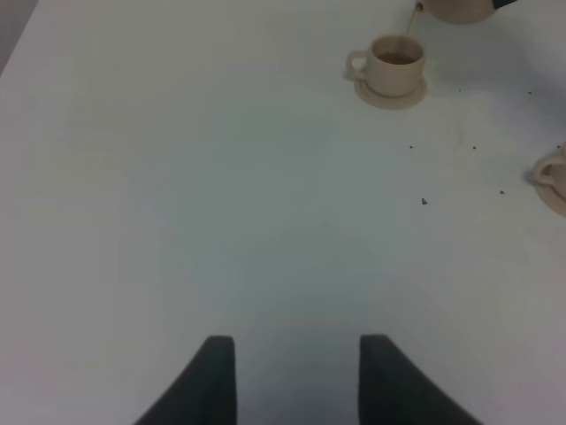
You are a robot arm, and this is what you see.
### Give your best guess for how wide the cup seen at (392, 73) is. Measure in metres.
0.059 m.

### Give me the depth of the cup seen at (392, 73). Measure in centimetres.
51.7 cm.

